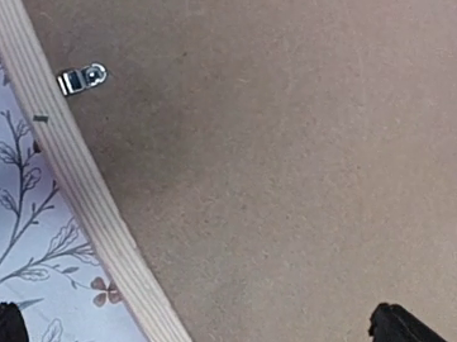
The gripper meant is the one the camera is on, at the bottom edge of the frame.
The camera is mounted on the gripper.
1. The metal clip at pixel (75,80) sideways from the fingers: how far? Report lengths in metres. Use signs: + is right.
-0.044
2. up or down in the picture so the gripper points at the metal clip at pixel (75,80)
up
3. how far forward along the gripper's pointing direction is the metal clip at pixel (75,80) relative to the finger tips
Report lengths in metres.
0.079
